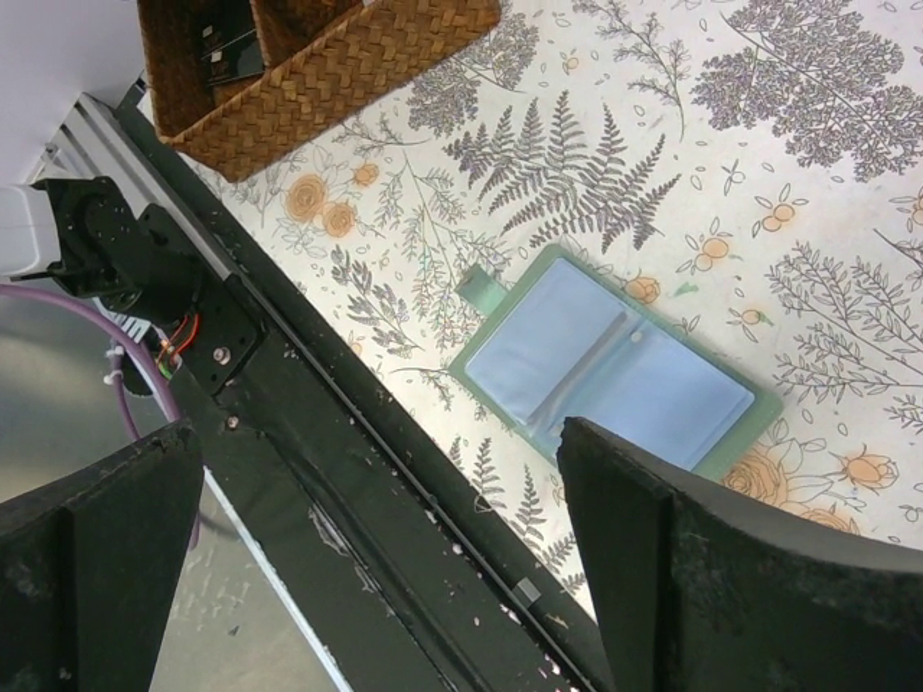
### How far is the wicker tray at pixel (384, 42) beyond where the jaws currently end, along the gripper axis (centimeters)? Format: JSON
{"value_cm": 35.0}

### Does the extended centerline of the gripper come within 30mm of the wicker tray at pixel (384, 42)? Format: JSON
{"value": false}

